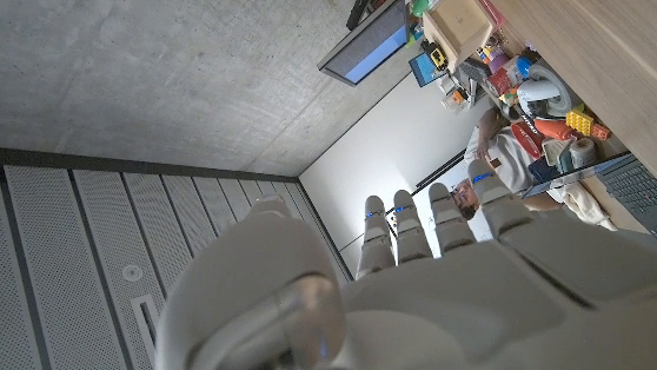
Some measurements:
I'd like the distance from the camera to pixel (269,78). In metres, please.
approx. 1.558m

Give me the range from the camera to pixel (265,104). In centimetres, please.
approx. 171.8cm

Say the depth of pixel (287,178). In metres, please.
approx. 2.706m

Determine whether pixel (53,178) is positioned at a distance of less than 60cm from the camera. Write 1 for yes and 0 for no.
0

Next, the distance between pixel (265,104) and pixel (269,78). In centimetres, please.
approx. 19.5cm

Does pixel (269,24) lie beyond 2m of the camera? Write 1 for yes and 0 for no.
0

